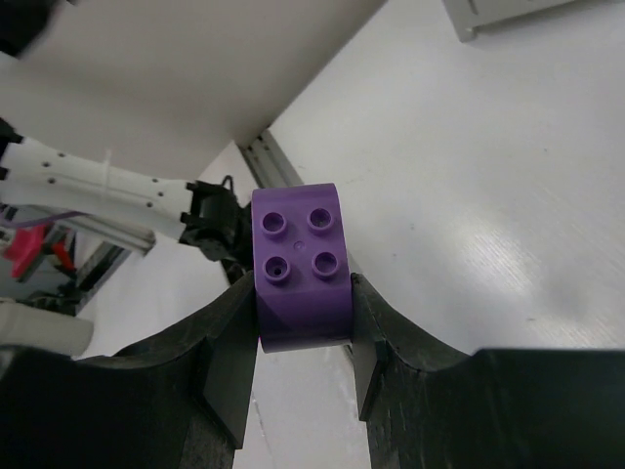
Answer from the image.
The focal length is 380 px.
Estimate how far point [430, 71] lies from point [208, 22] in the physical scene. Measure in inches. It comes to 14.7 inches.
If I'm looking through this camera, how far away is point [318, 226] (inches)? Point [318, 226] sits about 5.5 inches away.
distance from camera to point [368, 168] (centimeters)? Somewhere near 54.0 centimeters.
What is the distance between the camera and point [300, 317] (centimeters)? Roughly 12.7 centimeters from the viewpoint.
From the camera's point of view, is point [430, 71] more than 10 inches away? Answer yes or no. yes
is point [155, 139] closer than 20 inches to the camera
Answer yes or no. no
